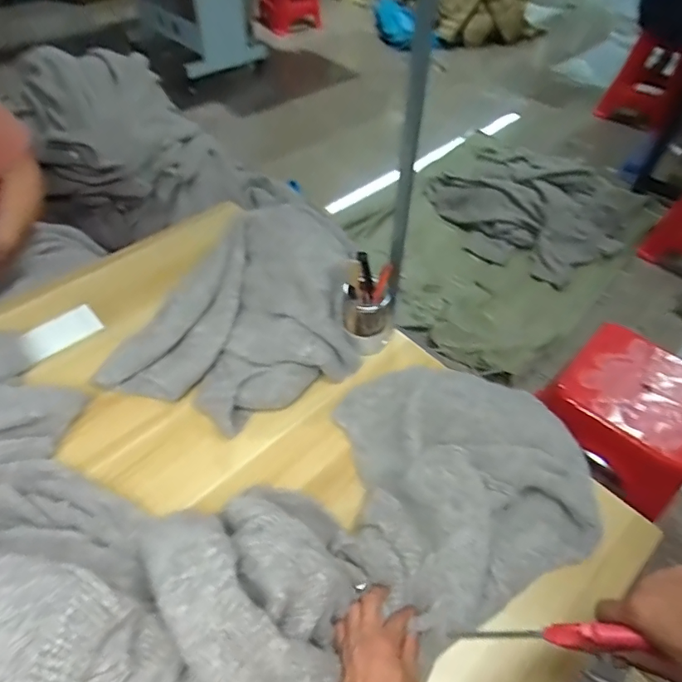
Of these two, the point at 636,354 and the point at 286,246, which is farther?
the point at 636,354

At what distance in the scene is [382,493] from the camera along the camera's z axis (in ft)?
2.044

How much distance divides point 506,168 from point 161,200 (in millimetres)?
1536

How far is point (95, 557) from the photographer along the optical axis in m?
0.542

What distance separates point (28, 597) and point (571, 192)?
7.636 ft

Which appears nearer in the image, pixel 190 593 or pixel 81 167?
pixel 190 593

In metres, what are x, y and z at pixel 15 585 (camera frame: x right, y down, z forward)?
(-0.289, 0.216, 0.432)

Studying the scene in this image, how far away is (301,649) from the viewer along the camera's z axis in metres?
0.439

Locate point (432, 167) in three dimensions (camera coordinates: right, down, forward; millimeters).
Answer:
(433, -821, 2304)

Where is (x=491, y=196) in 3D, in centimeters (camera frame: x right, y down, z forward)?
(64.8, -62.3, 209.8)

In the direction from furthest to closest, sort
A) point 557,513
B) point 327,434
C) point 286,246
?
point 286,246 → point 327,434 → point 557,513

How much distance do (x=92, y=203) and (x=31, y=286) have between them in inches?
22.90

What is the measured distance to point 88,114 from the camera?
125.4 centimetres

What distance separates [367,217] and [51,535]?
1.824 m

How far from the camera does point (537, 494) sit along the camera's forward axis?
0.629 meters

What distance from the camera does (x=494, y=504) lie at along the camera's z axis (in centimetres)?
60.0

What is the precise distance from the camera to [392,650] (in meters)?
0.481

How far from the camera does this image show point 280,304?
773mm

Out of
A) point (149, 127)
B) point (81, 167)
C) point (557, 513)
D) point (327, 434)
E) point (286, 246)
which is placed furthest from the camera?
point (149, 127)

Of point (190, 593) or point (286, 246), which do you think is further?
point (286, 246)

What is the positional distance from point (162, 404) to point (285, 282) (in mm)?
265

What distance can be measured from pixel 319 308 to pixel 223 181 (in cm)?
82.0

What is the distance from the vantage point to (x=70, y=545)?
549mm
